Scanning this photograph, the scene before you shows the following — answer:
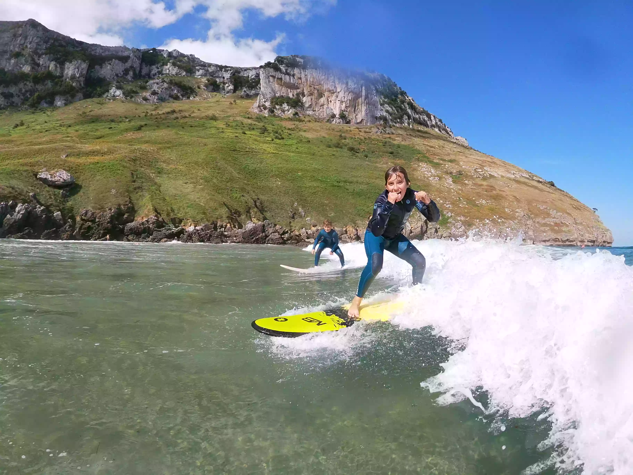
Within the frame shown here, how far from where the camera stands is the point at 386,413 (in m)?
3.21

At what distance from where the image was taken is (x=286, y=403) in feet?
11.0

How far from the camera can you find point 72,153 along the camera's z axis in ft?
148

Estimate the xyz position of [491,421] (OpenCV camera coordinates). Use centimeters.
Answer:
(148, 155, 309)

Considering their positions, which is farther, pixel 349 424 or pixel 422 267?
pixel 422 267

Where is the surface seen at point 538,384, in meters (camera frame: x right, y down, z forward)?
(2.06, 1.37, 3.41)

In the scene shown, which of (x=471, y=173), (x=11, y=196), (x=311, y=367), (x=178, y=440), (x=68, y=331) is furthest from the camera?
(x=471, y=173)

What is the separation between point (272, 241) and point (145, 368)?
130ft

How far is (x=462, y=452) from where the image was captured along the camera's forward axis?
2.71 meters

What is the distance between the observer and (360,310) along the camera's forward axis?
21.5 ft

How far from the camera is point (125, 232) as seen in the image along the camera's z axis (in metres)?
36.9

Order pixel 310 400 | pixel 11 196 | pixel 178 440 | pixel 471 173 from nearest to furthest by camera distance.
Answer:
pixel 178 440, pixel 310 400, pixel 11 196, pixel 471 173

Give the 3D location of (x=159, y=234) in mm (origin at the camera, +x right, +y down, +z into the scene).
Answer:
(-16145, -349, 37844)

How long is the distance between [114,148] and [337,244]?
47395 millimetres

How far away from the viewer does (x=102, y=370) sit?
394 cm

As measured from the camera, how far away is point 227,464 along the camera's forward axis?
2529 mm

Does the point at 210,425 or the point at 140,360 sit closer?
the point at 210,425

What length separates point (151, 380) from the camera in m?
3.75

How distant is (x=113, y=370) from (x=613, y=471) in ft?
14.4

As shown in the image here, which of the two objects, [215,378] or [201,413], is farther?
[215,378]

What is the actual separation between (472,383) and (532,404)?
0.59 m

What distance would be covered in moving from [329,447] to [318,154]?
72.8 m

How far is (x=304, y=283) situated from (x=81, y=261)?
9580 millimetres
